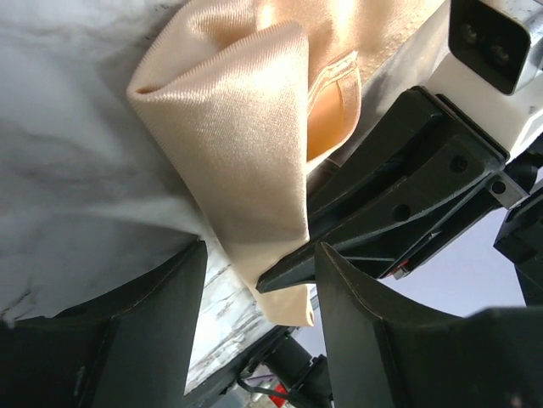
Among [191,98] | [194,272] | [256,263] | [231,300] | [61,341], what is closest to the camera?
[61,341]

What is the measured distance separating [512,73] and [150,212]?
0.152 m

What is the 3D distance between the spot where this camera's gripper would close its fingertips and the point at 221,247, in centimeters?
3.1

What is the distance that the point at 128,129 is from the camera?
0.275 ft

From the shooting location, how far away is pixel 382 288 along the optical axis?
92 mm

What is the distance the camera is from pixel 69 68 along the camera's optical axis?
0.212ft

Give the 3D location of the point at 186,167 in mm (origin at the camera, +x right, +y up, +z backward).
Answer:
(-23, 11, -88)

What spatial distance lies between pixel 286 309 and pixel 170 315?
141 mm

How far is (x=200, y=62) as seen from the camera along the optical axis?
81mm

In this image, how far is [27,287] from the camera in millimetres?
91

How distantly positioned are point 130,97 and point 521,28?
0.447ft

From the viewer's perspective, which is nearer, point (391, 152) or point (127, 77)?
point (127, 77)

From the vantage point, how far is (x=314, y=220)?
0.176m

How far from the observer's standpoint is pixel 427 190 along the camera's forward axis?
0.153 metres

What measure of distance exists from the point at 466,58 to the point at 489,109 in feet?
0.086

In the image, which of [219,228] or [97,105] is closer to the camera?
[97,105]

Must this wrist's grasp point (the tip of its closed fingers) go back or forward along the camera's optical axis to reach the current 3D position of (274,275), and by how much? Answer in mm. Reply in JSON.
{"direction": "forward", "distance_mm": 21}

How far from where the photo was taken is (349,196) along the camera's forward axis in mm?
174

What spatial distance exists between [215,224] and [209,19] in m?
0.069

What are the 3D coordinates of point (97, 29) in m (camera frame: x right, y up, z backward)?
(-0.034, 0.035, -0.064)

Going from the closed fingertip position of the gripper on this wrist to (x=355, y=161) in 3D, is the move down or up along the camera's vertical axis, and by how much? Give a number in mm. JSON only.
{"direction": "up", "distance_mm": 43}

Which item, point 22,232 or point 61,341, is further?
point 22,232

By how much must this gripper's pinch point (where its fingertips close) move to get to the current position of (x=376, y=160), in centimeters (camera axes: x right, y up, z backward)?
(5.9, 4.3, -2.0)

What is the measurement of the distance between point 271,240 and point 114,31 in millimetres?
99

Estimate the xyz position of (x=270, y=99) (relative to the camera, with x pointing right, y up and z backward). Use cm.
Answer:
(-0.1, 2.7, -8.1)

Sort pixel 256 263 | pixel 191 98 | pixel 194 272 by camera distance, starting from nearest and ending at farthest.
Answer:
pixel 191 98, pixel 194 272, pixel 256 263

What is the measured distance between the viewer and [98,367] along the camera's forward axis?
5.8 centimetres
